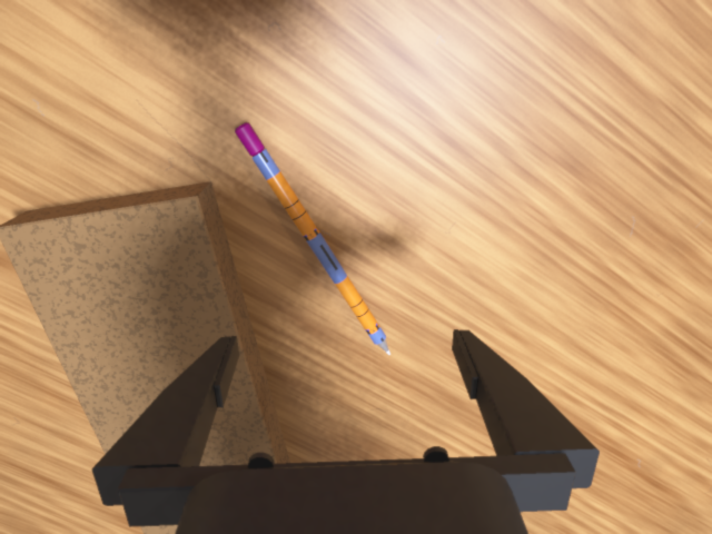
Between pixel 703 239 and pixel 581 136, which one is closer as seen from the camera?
pixel 581 136

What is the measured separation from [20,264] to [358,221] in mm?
149

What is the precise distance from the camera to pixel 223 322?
0.227 m

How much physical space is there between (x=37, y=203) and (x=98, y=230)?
46mm

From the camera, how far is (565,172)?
22.8cm

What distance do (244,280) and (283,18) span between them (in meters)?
0.120

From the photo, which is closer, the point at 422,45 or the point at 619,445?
the point at 422,45

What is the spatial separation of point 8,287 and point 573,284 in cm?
28.4

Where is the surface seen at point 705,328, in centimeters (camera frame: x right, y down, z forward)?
(18.8, 3.3, 26.5)

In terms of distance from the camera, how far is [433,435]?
291 mm

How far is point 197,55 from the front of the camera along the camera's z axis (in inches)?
8.01

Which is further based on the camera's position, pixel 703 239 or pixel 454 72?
pixel 703 239

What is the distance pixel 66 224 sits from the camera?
206 millimetres

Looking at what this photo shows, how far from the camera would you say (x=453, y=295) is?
0.253 m

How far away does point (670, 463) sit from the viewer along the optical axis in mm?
306

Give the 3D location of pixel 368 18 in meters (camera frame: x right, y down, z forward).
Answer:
(0.005, -0.101, 0.199)

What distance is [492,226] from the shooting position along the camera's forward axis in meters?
0.238
